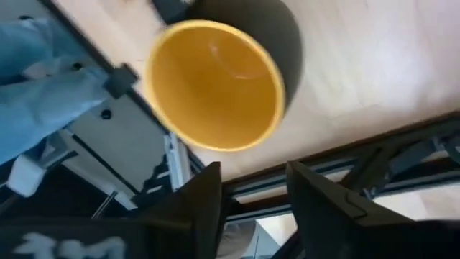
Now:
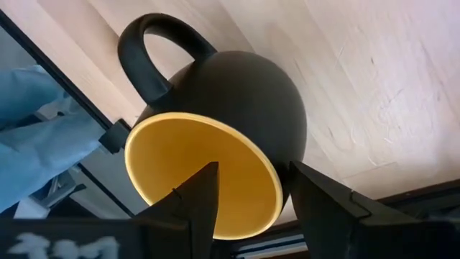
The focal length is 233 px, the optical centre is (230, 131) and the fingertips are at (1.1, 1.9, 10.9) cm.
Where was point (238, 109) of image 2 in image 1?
[253, 21]
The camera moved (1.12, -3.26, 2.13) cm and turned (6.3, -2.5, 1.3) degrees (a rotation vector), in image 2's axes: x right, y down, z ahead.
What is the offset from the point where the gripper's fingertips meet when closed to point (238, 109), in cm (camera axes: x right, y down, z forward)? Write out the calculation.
In image 1: (253, 21)
Lens distortion: small
Without the rotation = (253, 21) rotated by (-6.3, 2.5, -1.3) degrees = (260, 50)
Shift in y = 50 - 109 = -59 px
Pixels from centre = 50 - 131 = -81 px
Depth = (focal length * move down - pixels from centre * move ahead) / shift = (233 * (-3.26) - (-81) * 2.13) / (-59) = (-759.58 - (-172.53)) / (-59) = -587.05 / (-59) = 9.9 cm
Right of the camera = (x - centre x) * depth / focal length = (238 - 230) * 9.9 / 233 = 0.3 cm
Down from the camera = (y - centre y) * depth / focal length = (109 - 131) * 9.9 / 233 = -0.9 cm
Offset = (right, down, depth) - fingertips = (0.3, -0.9, 9.9) - (1.1, 1.9, 10.9) = (-0.8, -2.8, -1.0) cm
Would closing now pinch that exact spot? no
